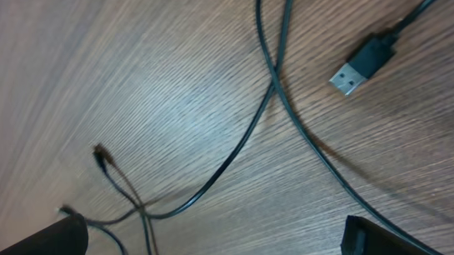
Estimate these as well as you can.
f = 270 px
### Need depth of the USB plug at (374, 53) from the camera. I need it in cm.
Approx. 12.8 centimeters.

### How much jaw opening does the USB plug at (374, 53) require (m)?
Approx. 0.014 meters.

